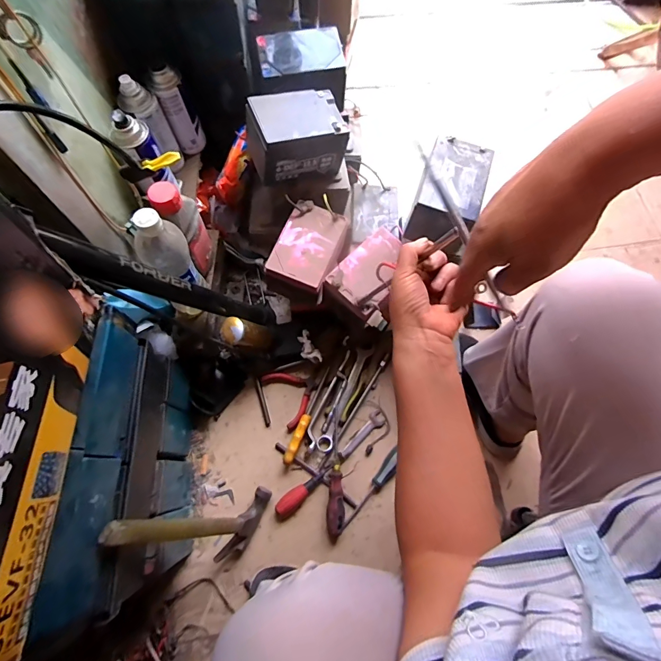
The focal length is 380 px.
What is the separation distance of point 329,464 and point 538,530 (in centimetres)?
47.6

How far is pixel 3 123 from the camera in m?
0.346

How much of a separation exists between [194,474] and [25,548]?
448 millimetres

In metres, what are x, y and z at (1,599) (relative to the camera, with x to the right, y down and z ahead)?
(-0.203, 0.165, 0.237)

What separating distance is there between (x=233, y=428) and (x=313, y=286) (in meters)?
0.314

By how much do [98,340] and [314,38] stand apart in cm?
63.2

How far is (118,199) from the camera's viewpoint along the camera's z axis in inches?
23.12

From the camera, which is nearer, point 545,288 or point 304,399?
point 545,288

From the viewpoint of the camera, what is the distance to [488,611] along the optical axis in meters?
0.227

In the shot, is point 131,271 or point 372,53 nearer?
point 131,271

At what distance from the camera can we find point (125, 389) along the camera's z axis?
1.570 feet

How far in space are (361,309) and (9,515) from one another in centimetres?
48.4

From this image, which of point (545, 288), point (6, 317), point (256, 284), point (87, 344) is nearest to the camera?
point (6, 317)

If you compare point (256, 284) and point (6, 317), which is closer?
point (6, 317)

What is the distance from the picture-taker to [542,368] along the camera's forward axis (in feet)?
1.310

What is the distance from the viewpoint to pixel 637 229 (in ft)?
3.088

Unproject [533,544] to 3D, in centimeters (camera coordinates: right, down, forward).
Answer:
(13.9, 14.7, 26.5)

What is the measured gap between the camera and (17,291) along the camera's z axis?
238mm

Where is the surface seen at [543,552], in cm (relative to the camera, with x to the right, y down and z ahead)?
(14.2, 14.9, 25.8)

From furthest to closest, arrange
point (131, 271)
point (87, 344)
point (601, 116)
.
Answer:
point (131, 271) → point (87, 344) → point (601, 116)

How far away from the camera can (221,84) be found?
0.703m

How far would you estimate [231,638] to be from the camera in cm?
26.8

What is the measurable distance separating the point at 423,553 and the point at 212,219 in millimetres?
713
